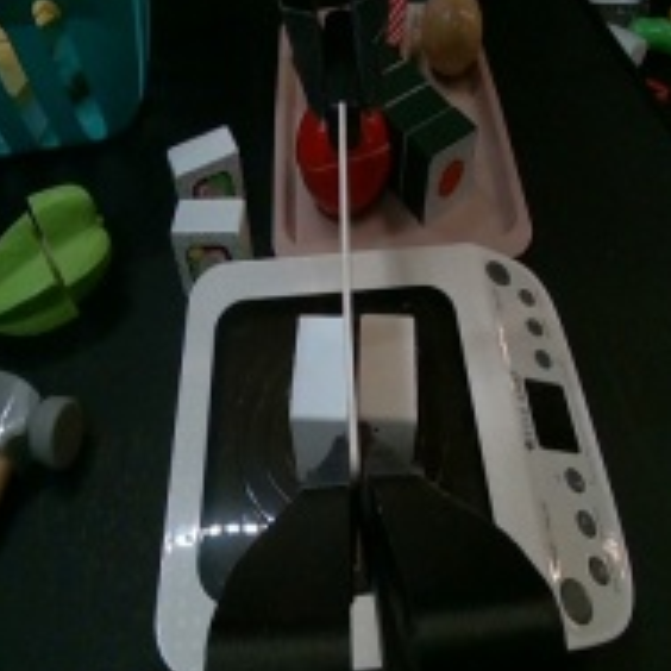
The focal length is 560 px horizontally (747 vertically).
Q1. distance from camera to the spot at (x=144, y=565) in meters? Leave out the unit.
A1. 0.234

Q2. Quick check: how far is the spot at (x=8, y=387) from the spot at (x=455, y=583) in meters? Leave out the unit.
A2. 0.234

Q3. How far is the spot at (x=419, y=558) from the spot at (x=451, y=583) in meters? Leave out the unit.
A3. 0.007

Q4. How far away from the viewer does the spot at (x=8, y=387) sit in meters? Leave out the unit.
A4. 0.247

Q5. Need depth of the spot at (x=669, y=330) from the camera. In meters, please. Leave out the unit.
A5. 0.291

